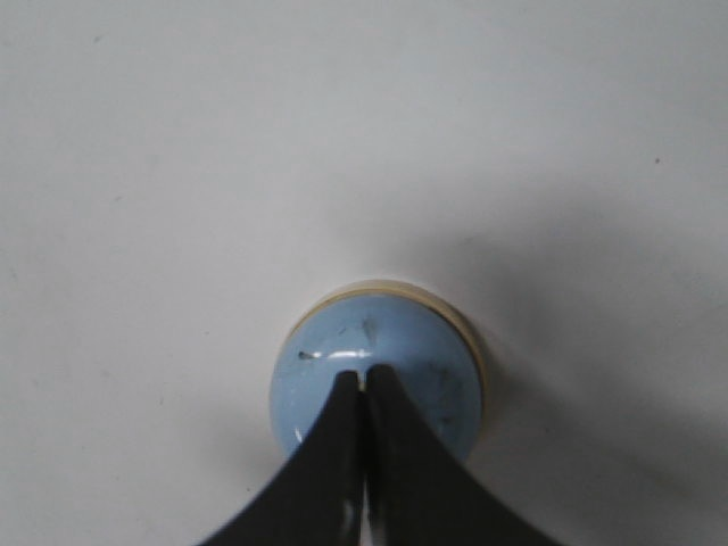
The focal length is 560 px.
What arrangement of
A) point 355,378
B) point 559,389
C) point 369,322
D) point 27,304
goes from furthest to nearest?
point 27,304, point 559,389, point 369,322, point 355,378

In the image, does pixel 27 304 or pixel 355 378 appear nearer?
pixel 355 378

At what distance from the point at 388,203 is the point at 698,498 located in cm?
12.5

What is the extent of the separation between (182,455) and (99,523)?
39mm

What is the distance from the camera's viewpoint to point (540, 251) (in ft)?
0.54

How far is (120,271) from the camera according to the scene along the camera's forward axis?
7.34 inches

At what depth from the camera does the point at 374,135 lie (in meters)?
0.17

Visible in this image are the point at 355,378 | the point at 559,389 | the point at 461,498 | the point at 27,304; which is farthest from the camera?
the point at 27,304

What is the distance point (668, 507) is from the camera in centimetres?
16.4

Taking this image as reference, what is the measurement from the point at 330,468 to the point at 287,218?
109 millimetres

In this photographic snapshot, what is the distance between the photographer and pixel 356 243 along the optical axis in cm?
17.4

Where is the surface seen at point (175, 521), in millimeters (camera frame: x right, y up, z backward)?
(-61, -87, -188)

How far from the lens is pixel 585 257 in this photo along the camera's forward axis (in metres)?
0.16

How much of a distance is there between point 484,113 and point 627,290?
6.6 cm

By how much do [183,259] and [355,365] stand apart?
7.6 cm

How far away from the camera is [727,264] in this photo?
15.9 cm

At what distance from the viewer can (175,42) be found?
18.0cm

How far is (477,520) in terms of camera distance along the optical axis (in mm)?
65

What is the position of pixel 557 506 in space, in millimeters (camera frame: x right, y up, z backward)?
(59, -74, -169)

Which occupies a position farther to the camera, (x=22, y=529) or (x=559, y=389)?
(x=22, y=529)

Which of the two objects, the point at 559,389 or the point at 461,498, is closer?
the point at 461,498

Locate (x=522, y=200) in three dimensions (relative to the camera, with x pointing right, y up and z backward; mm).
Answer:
(48, 17, -166)

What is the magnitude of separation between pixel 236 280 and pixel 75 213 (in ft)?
0.20
